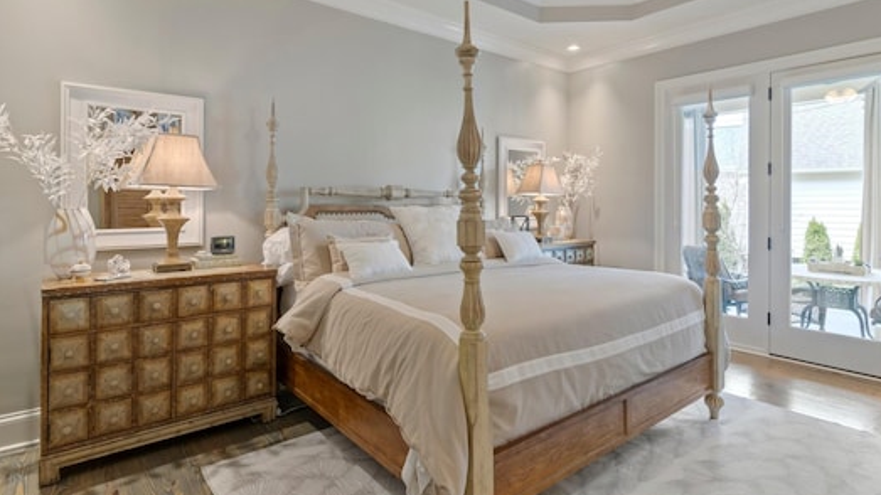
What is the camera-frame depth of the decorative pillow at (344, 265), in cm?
296.2
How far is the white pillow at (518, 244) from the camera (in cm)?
381.5
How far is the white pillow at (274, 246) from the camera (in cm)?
317.2
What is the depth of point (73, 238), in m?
2.447
